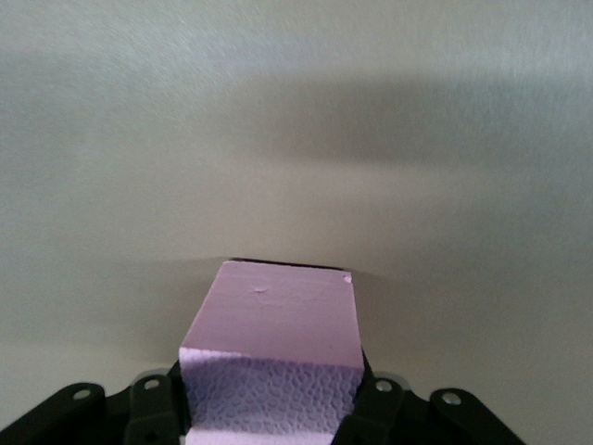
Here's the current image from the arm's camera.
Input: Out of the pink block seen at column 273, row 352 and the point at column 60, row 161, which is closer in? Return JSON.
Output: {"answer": "pink block seen at column 273, row 352"}
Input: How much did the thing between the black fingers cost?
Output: Can't tell from the photo
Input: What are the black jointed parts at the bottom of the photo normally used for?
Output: They look like gripper fingers, which are used to grasp and hold objects.
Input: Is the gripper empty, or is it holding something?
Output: Holding something
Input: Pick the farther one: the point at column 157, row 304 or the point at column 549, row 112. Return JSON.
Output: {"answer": "point at column 157, row 304"}
